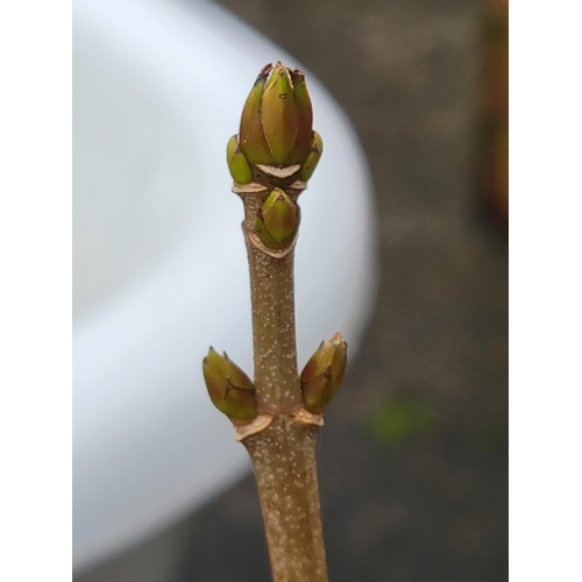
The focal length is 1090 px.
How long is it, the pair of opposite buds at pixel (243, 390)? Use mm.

14 millimetres.

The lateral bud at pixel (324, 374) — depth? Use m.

0.113 metres.

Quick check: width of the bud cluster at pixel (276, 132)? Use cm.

0.8 centimetres.

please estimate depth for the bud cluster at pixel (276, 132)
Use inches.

4.1 inches.

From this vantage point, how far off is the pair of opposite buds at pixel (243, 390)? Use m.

0.113 metres.

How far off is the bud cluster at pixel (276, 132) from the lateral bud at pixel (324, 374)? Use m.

0.026 metres.

